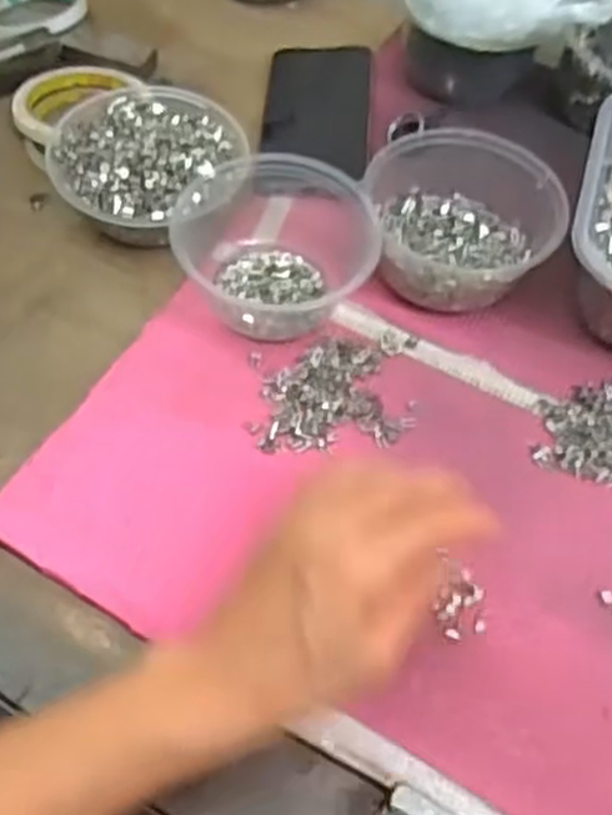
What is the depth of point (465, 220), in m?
0.50
